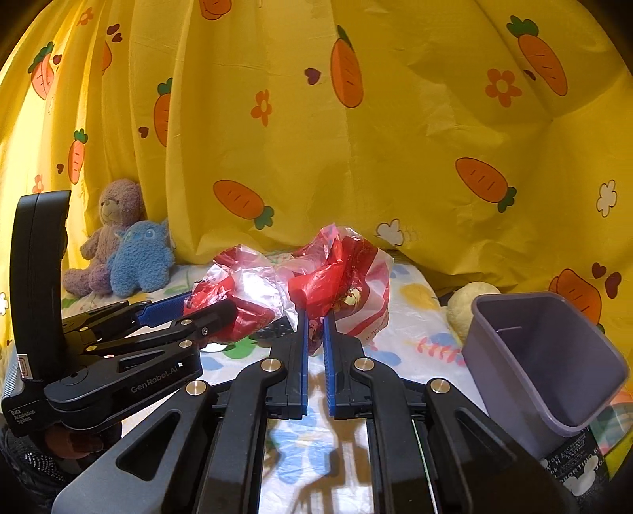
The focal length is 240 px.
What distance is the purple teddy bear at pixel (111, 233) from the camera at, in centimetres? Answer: 54.5
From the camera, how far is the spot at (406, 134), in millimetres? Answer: 424
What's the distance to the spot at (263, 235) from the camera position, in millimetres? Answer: 601
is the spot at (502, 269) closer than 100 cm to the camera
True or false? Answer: true
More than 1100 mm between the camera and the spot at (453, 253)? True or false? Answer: false
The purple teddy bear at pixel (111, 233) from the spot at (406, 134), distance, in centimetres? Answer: 82.6
